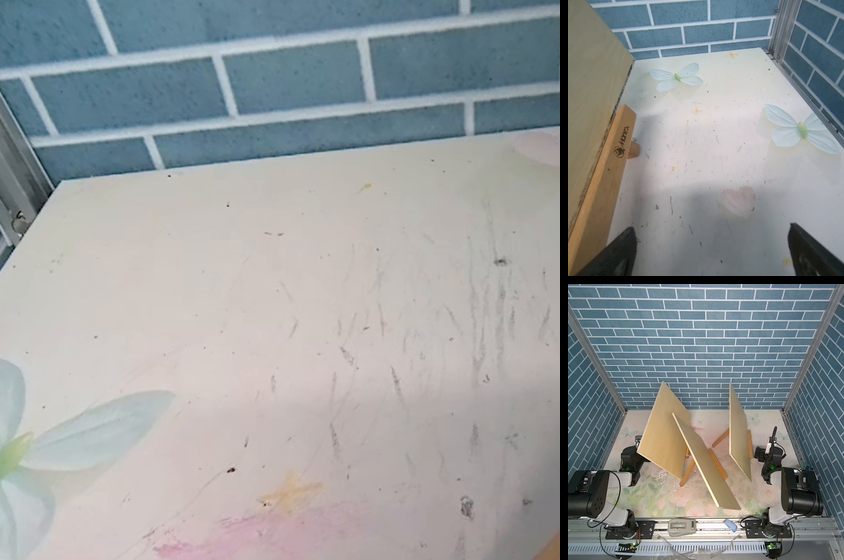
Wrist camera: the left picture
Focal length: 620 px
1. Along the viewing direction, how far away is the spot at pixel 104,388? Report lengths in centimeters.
Its depth is about 29.4 centimeters.
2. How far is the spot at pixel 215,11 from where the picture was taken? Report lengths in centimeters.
41.4 centimeters or so.
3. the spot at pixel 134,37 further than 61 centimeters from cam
no
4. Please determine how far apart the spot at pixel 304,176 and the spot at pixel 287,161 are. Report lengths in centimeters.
About 2.4 centimeters.
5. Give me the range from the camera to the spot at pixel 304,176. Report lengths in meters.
The spot at pixel 304,176 sits about 0.401 meters away.
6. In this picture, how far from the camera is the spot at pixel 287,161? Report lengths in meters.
0.420 meters from the camera.
